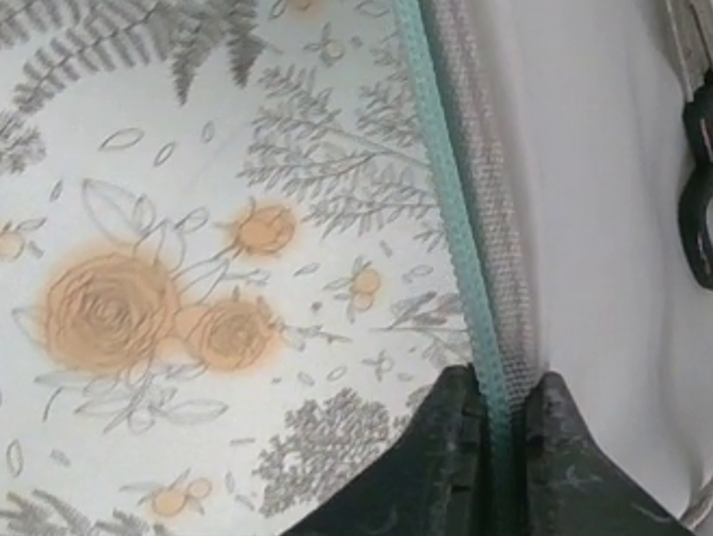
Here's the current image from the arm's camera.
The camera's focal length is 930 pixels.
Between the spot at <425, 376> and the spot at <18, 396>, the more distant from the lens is the spot at <425, 376>.
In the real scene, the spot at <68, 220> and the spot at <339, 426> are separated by 128 mm, point to point.
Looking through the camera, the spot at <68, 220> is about 305 mm away.
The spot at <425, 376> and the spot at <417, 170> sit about 86 mm from each other.
